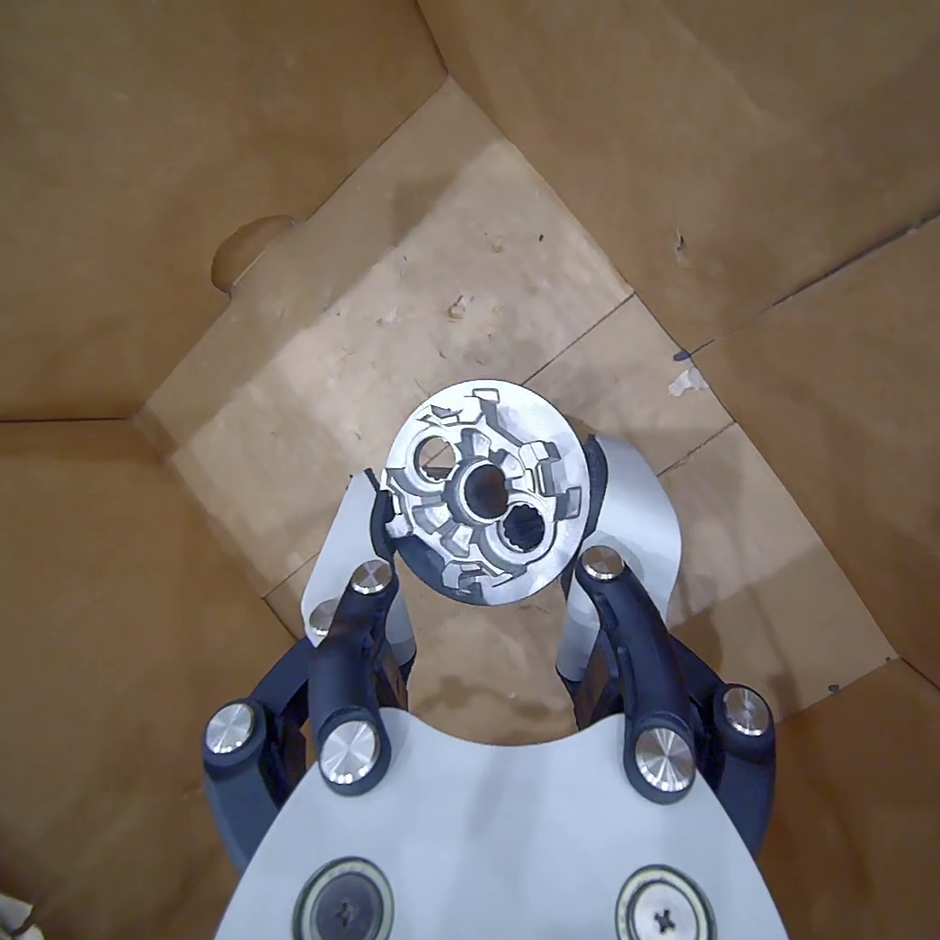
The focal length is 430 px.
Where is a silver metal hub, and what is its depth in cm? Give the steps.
Position in the image: (485, 475)
Opposite edges: (473, 382), (500, 603)
Span in pixels = √((500 − 473)² + (603 − 382)²) = 223 px
True span ≈ 5.6 cm
Distance from the camera = focal length × true span / span in pixels = 430 × 5.6 / 223 = 10.8 cm
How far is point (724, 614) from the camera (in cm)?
17.4
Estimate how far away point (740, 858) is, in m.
0.048
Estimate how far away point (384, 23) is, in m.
0.125
